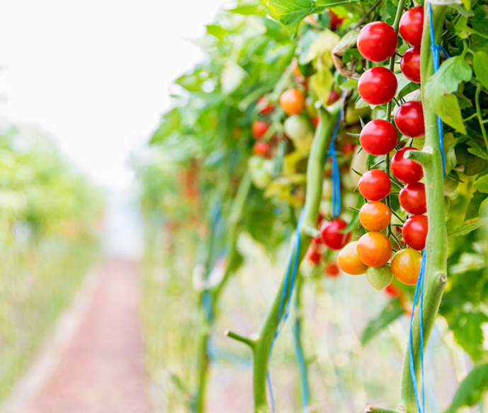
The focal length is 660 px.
1. Could you tell me how long the tomato cluster at (401, 167) is in the real world? Report lengths in metres. No need to be exact. Reply in plain English.
Probably 0.21 m.
2. Of the two, the green stem at (304, 244) and the tomato cluster at (401, 167), which is closest to the camera? Reply in plain English.
I'd say the tomato cluster.
3. Measure the width of the orange tomato at (374, 249) from the image. Report lengths in metres. No need to be exact. Reply in plain English.
0.03 m wide.
4. How long is the cherry tomato at (412, 25) from one end to the other? Report lengths in metres. No need to be exact. Reply in plain English.
Around 0.03 m long.
